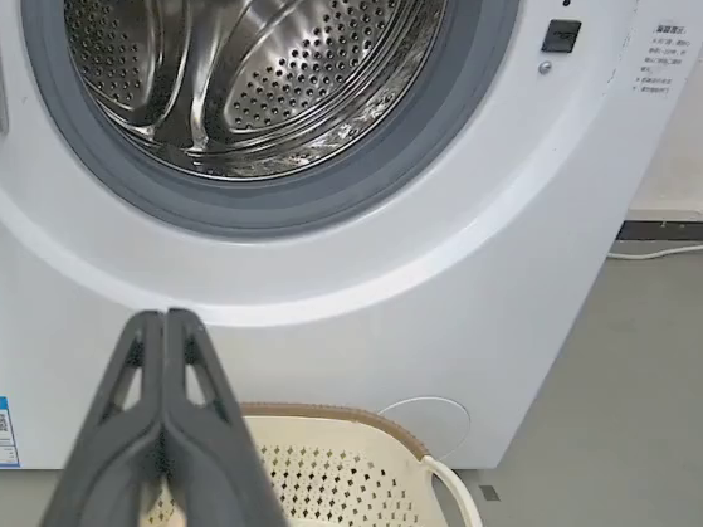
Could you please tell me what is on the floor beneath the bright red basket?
The basket is actually cream-coloured with a brown rim, and the floor around it is plain grey.
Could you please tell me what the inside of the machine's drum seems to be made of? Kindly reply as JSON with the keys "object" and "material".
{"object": "drum", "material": "metal"}
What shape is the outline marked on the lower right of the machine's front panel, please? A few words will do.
Oval, nearly circular
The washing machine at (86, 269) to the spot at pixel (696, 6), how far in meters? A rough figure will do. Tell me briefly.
The distance is about 0.47 meters.
